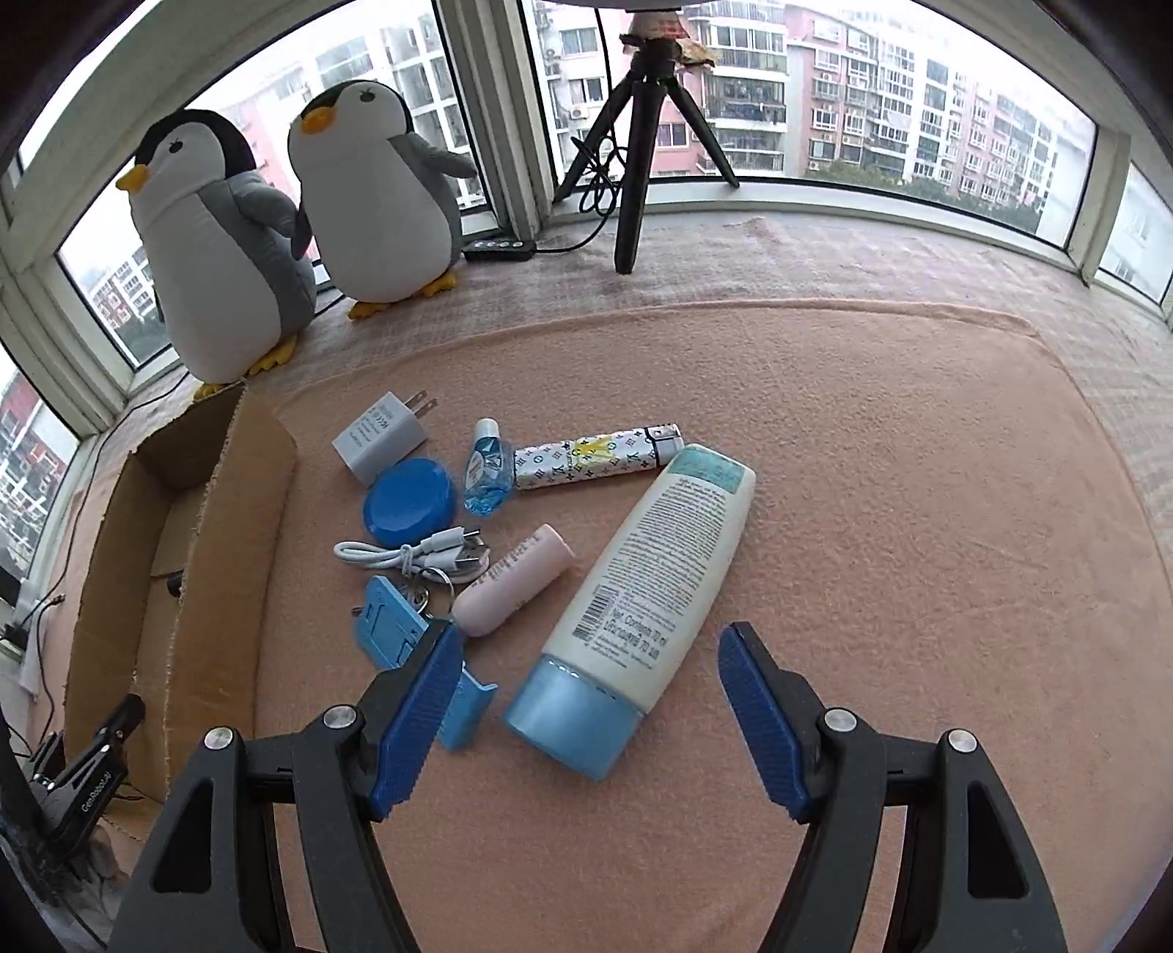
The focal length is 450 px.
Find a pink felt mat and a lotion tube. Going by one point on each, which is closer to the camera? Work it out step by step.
Pink felt mat: at (842, 454), depth ~ 20.5 cm
Lotion tube: at (651, 580), depth ~ 15.7 cm
Comparison: 15.7 < 20.5
Closer: lotion tube
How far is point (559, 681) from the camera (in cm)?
14.1
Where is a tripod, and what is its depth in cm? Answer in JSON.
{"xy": [644, 140], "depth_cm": 24.5}
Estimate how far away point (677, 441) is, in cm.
20.9
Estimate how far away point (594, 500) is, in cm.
21.0
